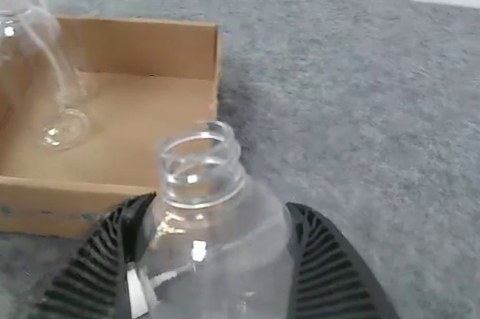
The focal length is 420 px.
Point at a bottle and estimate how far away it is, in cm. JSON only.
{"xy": [214, 266], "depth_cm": 10.7}
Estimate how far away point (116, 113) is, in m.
0.325
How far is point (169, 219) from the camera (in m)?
0.110
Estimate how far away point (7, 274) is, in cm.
23.7
